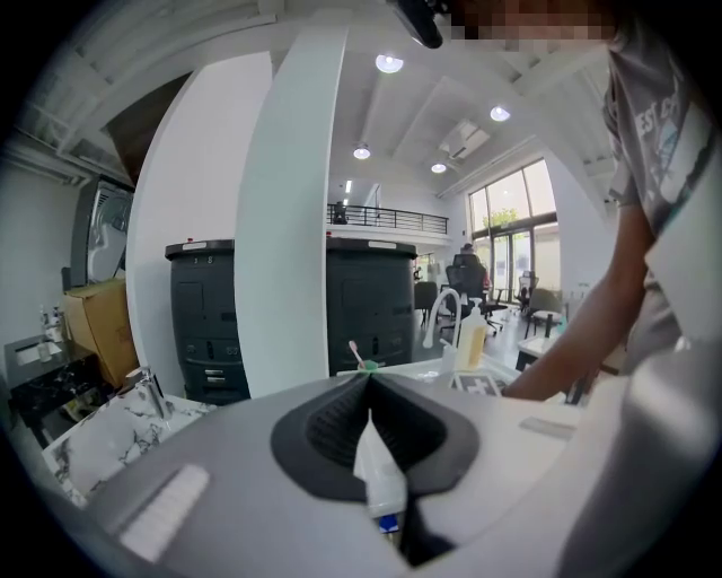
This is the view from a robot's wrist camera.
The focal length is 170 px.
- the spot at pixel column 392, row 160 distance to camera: 549.5 centimeters.
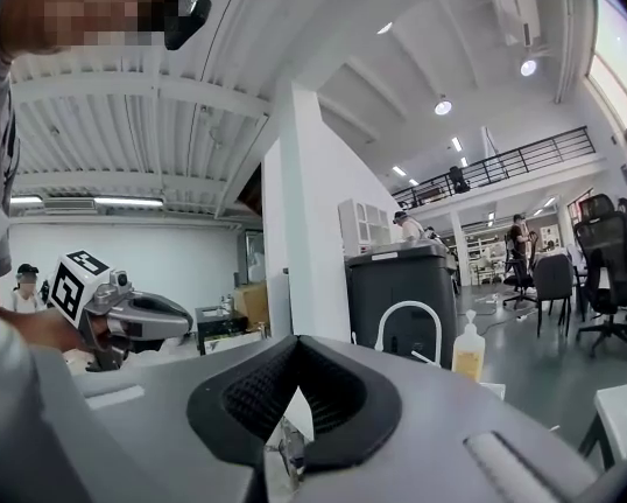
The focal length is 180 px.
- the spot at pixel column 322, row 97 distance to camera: 327.2 centimeters.
